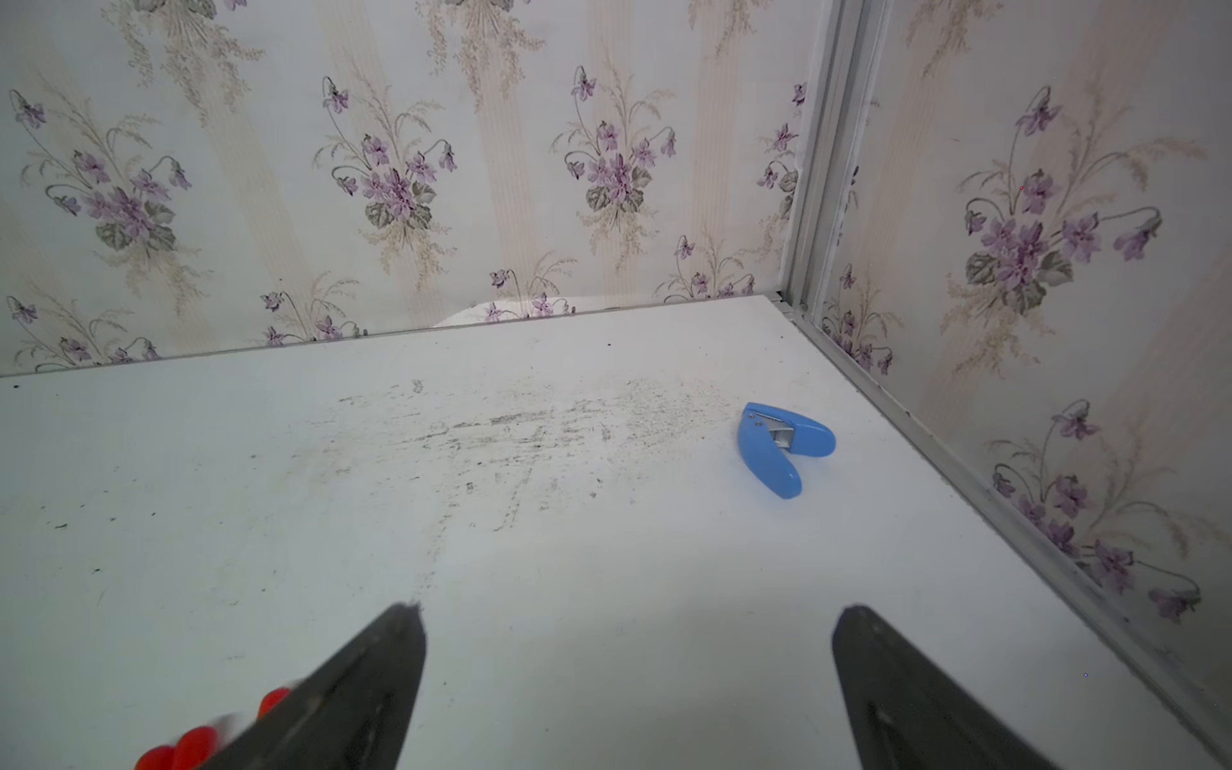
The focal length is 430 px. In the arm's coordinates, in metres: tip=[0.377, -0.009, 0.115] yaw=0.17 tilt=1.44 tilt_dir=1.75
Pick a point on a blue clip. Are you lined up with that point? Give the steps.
Blue clip: pixel (772, 428)
Where the gripper would land if lowered straight down: below the picture
Error right in the picture ≈ 0.095 m
Error up in the picture ≈ 0.168 m
Picture right, in the arm's axes = (cos(yaw), sin(yaw)) = (cos(0.17), sin(0.17)) = (0.986, 0.169)
Picture up, in the arm's axes = (-sin(yaw), cos(yaw)) = (-0.169, 0.986)
Move = error right × picture right + error up × picture up = 0.095 × (0.986, 0.169) + 0.168 × (-0.169, 0.986) = (0.065, 0.182) m
Target = tip + move = (0.377, -0.009) + (0.065, 0.182) = (0.442, 0.173) m
Distance to move = √(0.065² + 0.182²) = 0.193 m
Lined up (within 0.02 m)? 0.193 ≥ 0.02, so no
